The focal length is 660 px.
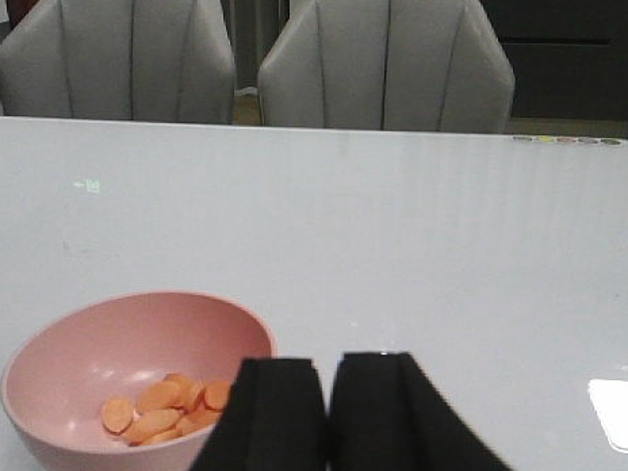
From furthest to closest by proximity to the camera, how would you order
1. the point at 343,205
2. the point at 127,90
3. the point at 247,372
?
1. the point at 127,90
2. the point at 343,205
3. the point at 247,372

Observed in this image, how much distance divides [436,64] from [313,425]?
125.1cm

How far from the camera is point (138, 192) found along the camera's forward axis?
2.289ft

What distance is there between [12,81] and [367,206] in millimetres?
948

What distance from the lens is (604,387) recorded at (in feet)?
1.370

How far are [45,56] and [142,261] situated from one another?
958 mm

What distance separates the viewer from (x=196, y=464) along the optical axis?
0.088 metres

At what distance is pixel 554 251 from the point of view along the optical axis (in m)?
0.585

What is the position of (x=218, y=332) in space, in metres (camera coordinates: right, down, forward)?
(-0.056, 0.057, 0.395)

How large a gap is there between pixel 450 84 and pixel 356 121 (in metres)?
0.194

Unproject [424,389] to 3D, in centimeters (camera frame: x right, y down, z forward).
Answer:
(1.7, 2.4, 10.4)

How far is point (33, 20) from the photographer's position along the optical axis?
132.8 centimetres

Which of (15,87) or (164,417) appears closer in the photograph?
(164,417)

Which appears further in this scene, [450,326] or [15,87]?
[15,87]

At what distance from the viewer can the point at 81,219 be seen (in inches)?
24.91

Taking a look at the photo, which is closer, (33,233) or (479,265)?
(479,265)

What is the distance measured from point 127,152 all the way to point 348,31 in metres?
0.639

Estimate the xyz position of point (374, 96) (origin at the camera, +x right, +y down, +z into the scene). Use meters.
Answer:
(0.120, -0.277, 1.326)

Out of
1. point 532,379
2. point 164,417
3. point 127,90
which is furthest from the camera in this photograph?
point 127,90

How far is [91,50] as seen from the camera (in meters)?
1.379

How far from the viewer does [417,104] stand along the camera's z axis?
4.267 ft

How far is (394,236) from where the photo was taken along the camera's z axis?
0.607 meters

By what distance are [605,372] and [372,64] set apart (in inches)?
38.67
